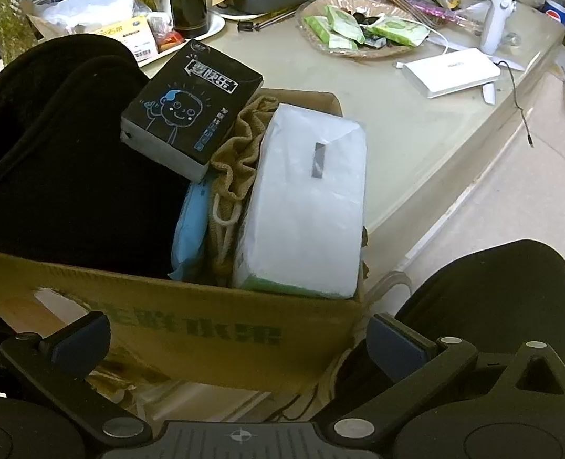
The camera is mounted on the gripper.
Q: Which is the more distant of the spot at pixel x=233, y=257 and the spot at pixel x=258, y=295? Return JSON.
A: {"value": "spot at pixel x=233, y=257"}
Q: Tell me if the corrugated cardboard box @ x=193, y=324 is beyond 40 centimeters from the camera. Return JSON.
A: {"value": false}
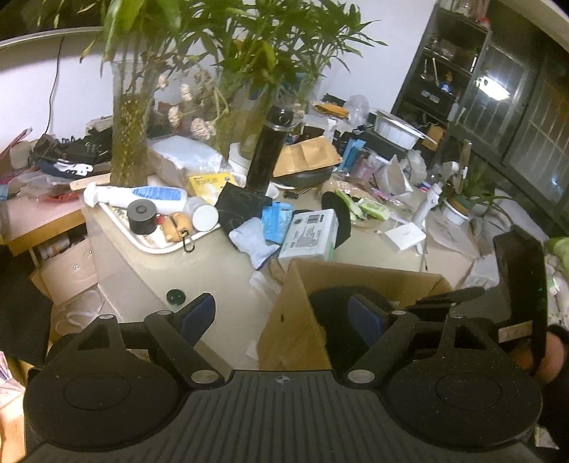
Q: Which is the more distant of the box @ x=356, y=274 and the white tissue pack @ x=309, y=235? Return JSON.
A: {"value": "white tissue pack"}
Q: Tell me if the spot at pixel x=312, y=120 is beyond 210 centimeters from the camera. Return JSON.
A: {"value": false}
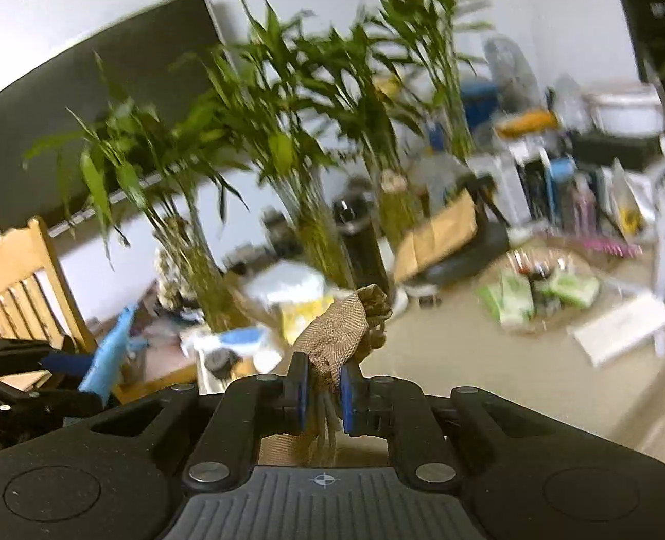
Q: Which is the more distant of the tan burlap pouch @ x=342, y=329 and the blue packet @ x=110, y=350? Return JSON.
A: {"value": "blue packet"}
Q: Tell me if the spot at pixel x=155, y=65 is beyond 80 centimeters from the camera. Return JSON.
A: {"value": true}
